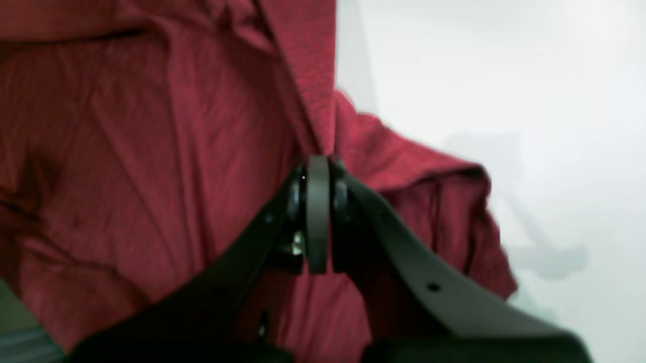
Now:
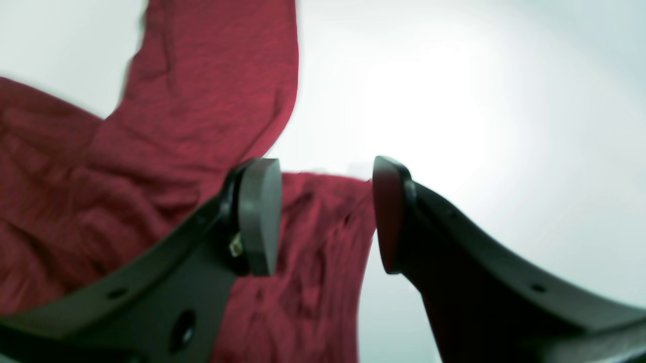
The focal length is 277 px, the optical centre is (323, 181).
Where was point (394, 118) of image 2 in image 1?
[504, 138]
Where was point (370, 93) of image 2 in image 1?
[466, 108]
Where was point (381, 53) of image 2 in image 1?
[479, 52]
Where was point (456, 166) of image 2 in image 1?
[614, 203]
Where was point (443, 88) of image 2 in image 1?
[583, 87]
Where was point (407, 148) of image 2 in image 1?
[527, 180]
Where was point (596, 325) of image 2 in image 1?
on the gripper
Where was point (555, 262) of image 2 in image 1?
out of view
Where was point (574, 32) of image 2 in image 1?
out of view
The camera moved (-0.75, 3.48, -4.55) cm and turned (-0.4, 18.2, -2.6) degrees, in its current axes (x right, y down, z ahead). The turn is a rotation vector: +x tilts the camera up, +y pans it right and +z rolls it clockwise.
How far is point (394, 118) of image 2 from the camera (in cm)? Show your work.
In image 1: (504, 138)
Lens distortion: small
With the camera's turn undone = (504, 138) rotated by (0.4, -18.2, 2.6) degrees = (399, 147)
Shift in y = 147 - 118 = 29 px
Pixels from centre = 147 - 181 = -34 px
Depth = (focal length * move down - pixels from centre * move ahead) / shift = (277 * 3.48 - (-34) * (-4.55)) / 29 = (963.96 - 154.7) / 29 = 809.26 / 29 = 27.9 cm
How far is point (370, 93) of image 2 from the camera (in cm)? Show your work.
In image 1: (466, 108)
Lens distortion: small
With the camera's turn undone = (466, 108) rotated by (0.4, -18.2, 2.6) degrees = (370, 117)
Shift in y = 117 - 93 = 24 px
Pixels from centre = 117 - 181 = -64 px
Depth = (focal length * move down - pixels from centre * move ahead) / shift = (277 * 3.48 - (-64) * (-4.55)) / 24 = (963.96 - 291.2) / 24 = 672.76 / 24 = 28.0 cm
